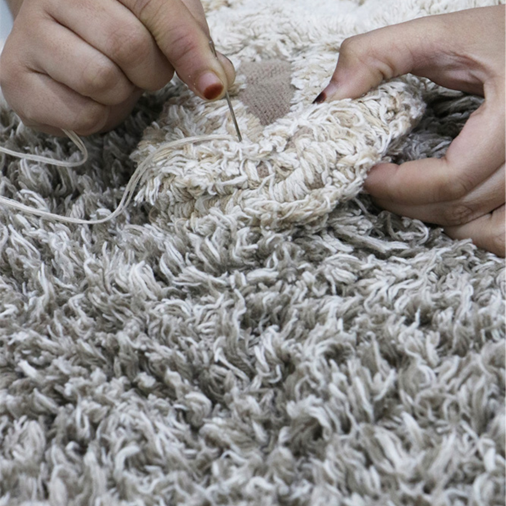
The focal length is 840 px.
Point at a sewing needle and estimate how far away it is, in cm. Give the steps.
Location: (227, 97)
Endpoints: (210, 40), (240, 141)
Size in pixels = sqrt((240 - 210)^2 + (141 - 40)^2) = 105 px
Physical size: about 3.6 cm
Distance = focal length * physical size / size in pixels = 840 * 3.6 / 105 = 28.8 cm
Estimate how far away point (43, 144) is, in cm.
32.1
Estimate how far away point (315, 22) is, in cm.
33.9
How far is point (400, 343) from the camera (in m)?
0.242
